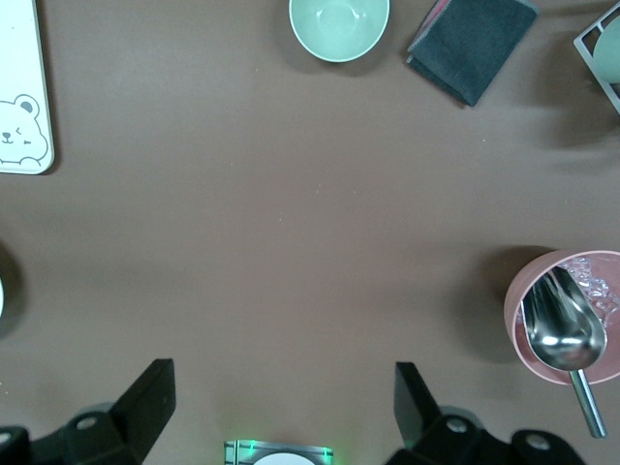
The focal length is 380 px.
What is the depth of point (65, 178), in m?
0.563
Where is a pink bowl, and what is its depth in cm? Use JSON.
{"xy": [517, 302], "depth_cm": 50.9}
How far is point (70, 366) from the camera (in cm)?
64.3
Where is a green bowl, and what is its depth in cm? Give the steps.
Position in the image: (339, 25)
Endpoints: (294, 31), (384, 31)
Size in the image = 384 - 294 = 90 px
True size: about 11.3 cm
Distance = focal length * true size / size in the image = 380 * 11.3 / 90 = 47.7 cm
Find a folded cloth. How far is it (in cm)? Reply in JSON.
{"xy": [472, 46], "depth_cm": 48.7}
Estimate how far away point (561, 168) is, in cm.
53.9
